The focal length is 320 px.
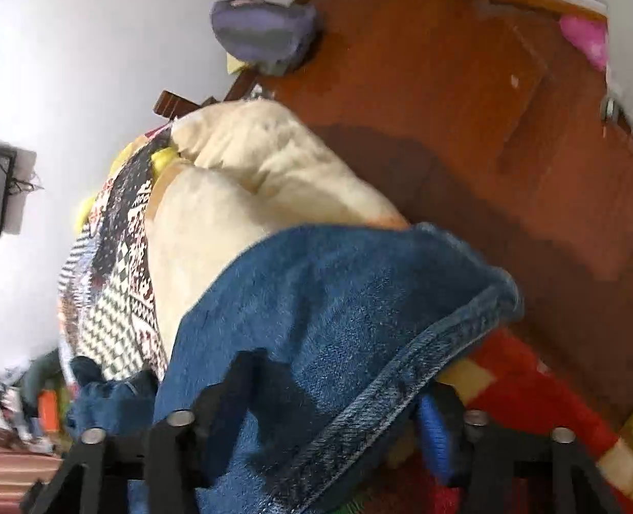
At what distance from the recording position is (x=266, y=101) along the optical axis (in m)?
0.409

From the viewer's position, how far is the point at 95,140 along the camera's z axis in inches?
42.37

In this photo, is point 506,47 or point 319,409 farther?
point 506,47

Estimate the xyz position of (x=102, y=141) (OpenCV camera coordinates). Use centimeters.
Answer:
(-95.9, -52.8, 109.6)

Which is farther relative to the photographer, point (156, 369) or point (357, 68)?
point (357, 68)

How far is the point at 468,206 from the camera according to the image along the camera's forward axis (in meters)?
0.617

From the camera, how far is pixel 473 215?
0.607m

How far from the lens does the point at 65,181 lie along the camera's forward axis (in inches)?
42.06

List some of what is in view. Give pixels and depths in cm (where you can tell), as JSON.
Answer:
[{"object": "jacket", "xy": [334, 297], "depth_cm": 10.5}, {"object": "cream quilt", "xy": [252, 175]}, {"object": "brown floor", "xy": [477, 144], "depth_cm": 62.3}]

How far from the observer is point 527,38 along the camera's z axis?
549 millimetres

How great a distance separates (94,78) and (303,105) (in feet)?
3.021

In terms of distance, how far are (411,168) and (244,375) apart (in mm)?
725

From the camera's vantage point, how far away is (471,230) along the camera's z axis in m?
0.605

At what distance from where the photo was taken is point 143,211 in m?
0.328

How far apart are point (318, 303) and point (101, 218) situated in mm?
683

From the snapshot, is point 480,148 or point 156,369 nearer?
point 156,369

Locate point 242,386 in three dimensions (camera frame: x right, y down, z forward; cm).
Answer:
(-2.3, 4.0, 8.9)

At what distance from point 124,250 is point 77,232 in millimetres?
1286
